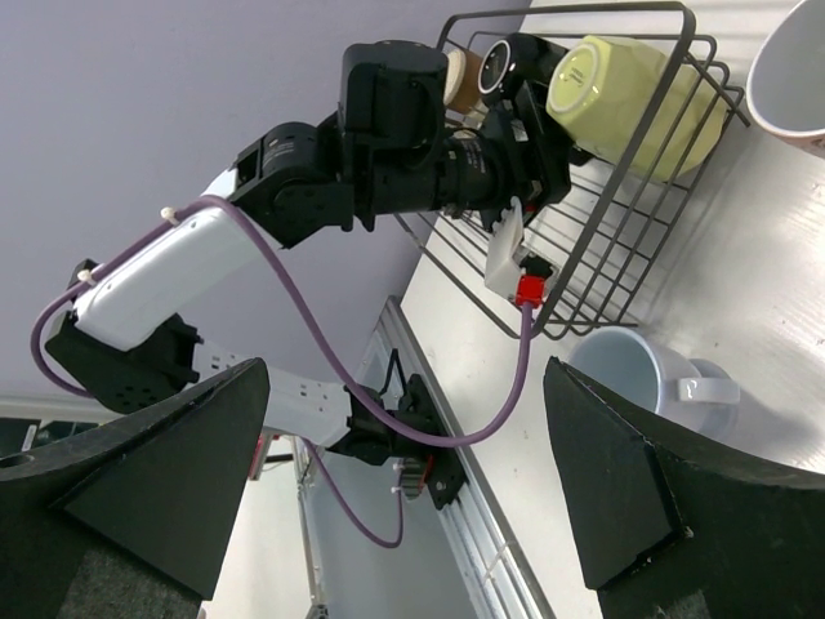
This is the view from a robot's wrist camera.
Considering only the image's vertical axis, the way the blue mug at pixel (632, 368) lies from the yellow mug at pixel (619, 84) is down.
As viewed by the camera, the gripper fingers sit, relative to the blue mug at pixel (632, 368), on the left.
The gripper backs away from the yellow mug at pixel (619, 84) by moving to the left.
